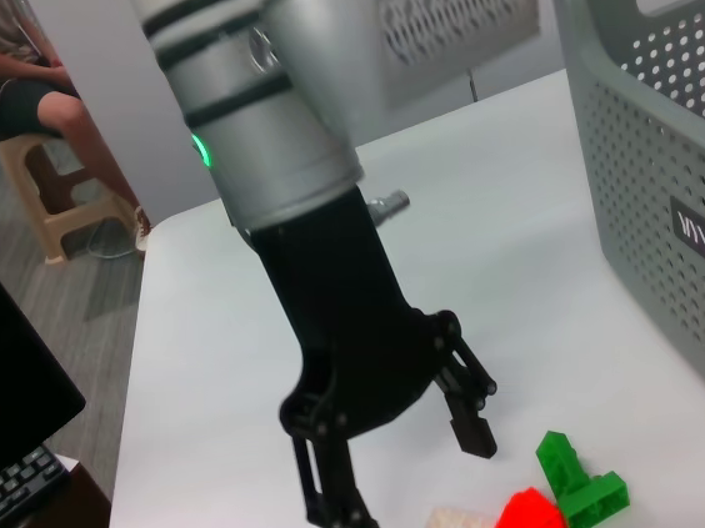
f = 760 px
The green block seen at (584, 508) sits 34 cm from the camera.
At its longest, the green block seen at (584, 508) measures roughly 3 cm.
